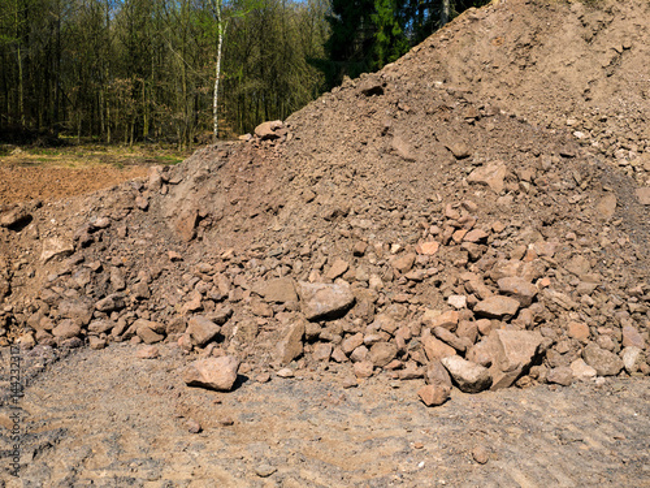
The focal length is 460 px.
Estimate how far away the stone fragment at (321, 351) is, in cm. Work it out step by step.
Opposite edges: (312, 352), (332, 352)
True size ~ 19.1 cm
Apparent size = 332 - 312 = 20 px
Distance = focal length * true size / apparent size = 460 * 19.1 / 20 = 439.3 cm
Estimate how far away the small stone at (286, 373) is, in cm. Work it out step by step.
Opposite edges: (276, 373), (294, 373)
True size ~ 17.1 cm
Apparent size = 294 - 276 = 18 px
Distance = focal length * true size / apparent size = 460 * 17.1 / 18 = 437.0 cm
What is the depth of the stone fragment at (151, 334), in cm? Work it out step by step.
Opposite edges: (137, 327), (161, 340)
True size ~ 30.2 cm
Apparent size = sqrt((161 - 137)**2 + (340 - 327)**2) = 27 px
Distance = focal length * true size / apparent size = 460 * 30.2 / 27 = 514.5 cm
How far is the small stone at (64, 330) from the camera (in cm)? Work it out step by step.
Opposite edges: (51, 330), (80, 330)
True size ~ 31.7 cm
Apparent size = 80 - 51 = 29 px
Distance = focal length * true size / apparent size = 460 * 31.7 / 29 = 502.8 cm
